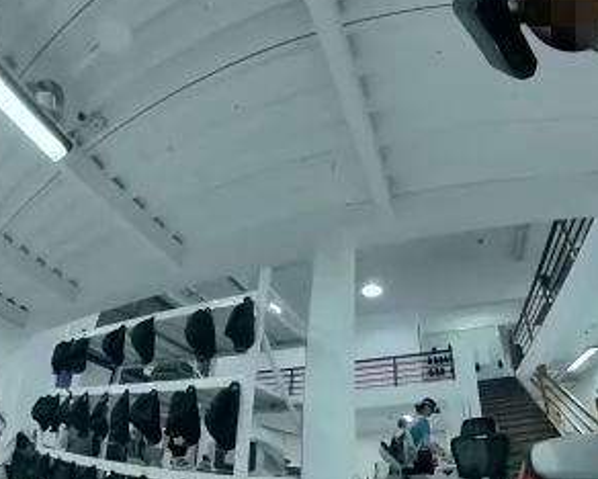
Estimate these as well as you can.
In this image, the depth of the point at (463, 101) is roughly 1.7 meters.
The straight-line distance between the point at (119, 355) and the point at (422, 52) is 2.5 meters.
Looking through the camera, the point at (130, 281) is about 3.7 meters away.
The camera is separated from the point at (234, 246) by 2.9 meters.
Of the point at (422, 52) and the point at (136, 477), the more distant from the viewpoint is the point at (422, 52).
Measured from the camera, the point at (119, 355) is 1.8 meters away.
